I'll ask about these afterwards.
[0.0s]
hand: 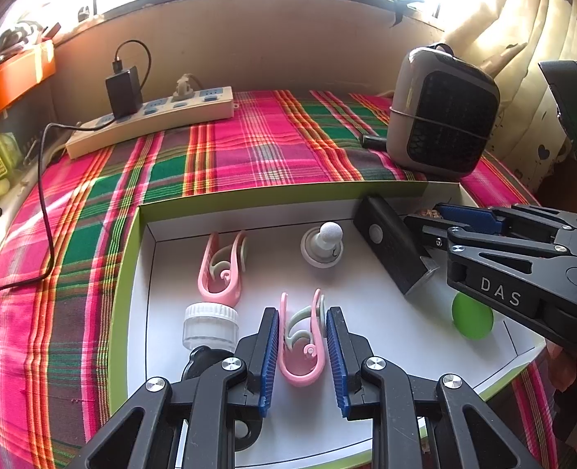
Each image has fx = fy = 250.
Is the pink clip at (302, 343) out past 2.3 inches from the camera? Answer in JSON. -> {"answer": true}
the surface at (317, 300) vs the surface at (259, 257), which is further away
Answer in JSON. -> {"answer": "surface at (259, 257)"}
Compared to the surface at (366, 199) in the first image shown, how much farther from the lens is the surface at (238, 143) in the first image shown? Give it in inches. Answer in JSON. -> {"answer_in": 3.7}
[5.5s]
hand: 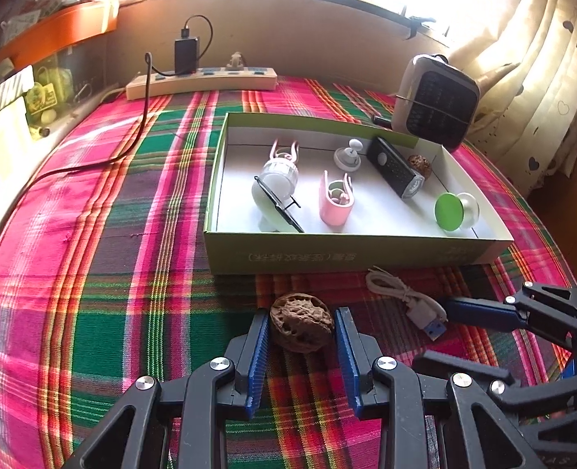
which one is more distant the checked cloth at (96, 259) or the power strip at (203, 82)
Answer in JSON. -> {"answer": "power strip"}
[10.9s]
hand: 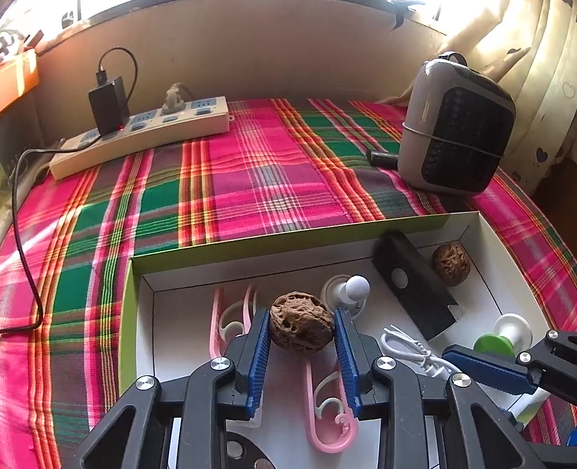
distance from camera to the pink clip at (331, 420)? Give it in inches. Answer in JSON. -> {"answer_in": 3.6}
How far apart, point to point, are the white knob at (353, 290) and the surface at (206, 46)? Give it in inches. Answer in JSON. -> {"answer_in": 16.8}
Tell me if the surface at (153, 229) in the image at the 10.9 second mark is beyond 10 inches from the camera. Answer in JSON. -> {"answer": false}
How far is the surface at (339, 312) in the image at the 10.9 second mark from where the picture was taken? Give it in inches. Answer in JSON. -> {"answer_in": 4.3}
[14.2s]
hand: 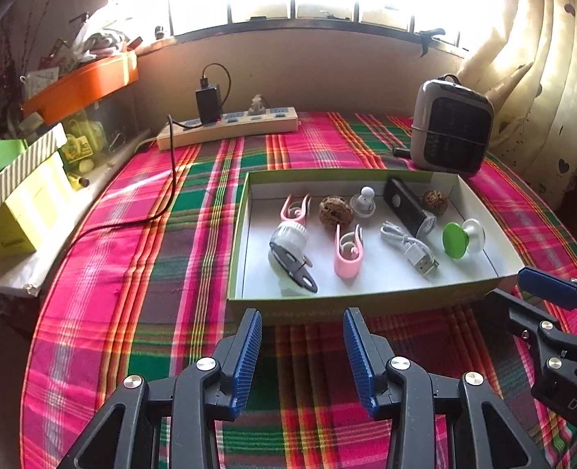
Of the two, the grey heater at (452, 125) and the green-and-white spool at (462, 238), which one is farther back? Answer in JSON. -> {"answer": "grey heater"}
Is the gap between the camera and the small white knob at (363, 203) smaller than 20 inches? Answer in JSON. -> {"answer": true}
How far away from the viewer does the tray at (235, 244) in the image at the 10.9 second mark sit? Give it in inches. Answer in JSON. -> {"answer_in": 4.9}
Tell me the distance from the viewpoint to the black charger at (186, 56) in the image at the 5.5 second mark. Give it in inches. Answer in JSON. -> {"answer_in": 12.2}
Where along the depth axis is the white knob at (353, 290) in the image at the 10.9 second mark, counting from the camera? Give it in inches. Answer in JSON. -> {"answer_in": 4.5}
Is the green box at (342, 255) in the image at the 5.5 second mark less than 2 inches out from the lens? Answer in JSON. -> {"answer": false}
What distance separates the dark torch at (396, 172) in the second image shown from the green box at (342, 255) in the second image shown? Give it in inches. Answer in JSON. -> {"answer_in": 4.9}
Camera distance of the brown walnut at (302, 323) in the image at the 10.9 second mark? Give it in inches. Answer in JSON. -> {"answer_in": 4.0}
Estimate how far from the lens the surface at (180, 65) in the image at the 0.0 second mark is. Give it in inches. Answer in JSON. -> {"answer_in": 13.9}
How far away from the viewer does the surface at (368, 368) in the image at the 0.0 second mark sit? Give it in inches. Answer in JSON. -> {"answer_in": 2.8}
